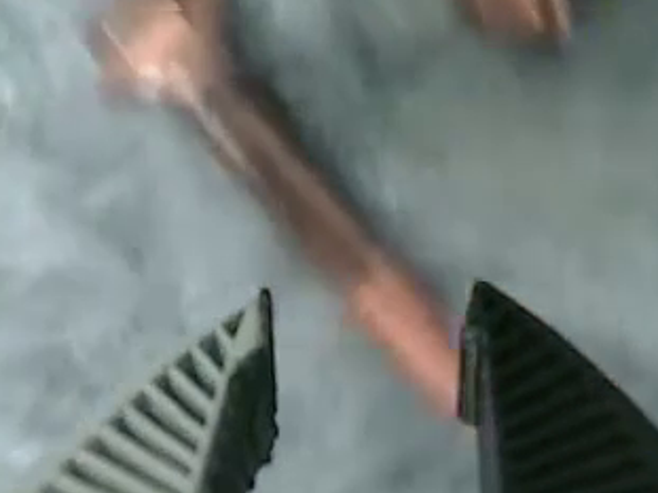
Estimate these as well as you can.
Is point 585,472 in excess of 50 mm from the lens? yep
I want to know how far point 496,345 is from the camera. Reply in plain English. The scene depth at point 496,345 is 118 mm.
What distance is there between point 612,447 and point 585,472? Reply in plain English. Point 612,447 and point 585,472 sit about 5 mm from each other.
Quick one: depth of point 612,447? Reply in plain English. In camera coordinates, point 612,447 has a depth of 97 mm.
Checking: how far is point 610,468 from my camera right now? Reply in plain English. Point 610,468 appears at a camera distance of 94 mm.
